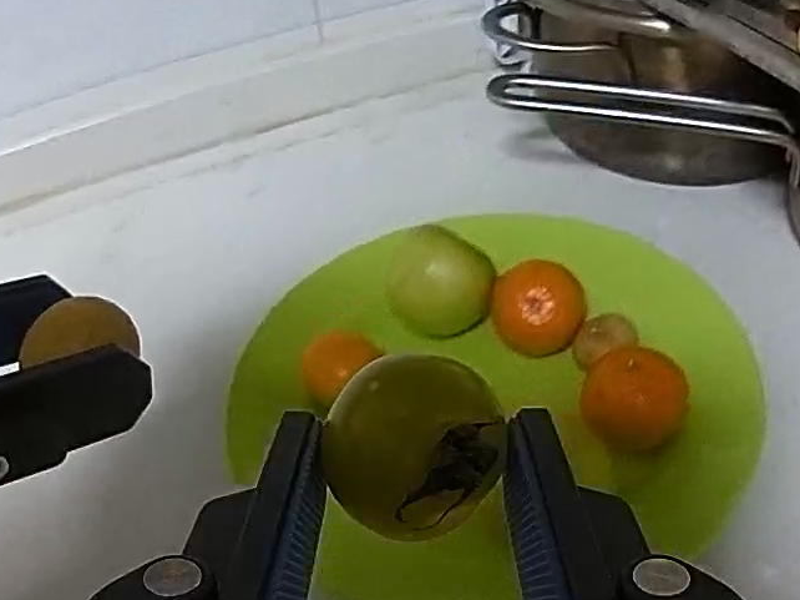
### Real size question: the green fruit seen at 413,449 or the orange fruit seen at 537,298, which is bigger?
The orange fruit

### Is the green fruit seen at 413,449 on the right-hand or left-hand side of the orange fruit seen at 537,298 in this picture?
Left

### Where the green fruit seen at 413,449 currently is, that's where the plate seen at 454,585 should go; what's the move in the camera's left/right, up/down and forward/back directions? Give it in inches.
0.6 in left; 3.6 in up; 5.3 in back

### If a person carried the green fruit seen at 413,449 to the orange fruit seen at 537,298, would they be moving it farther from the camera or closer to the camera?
Farther

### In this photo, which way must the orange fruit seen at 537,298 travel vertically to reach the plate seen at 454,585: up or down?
Down

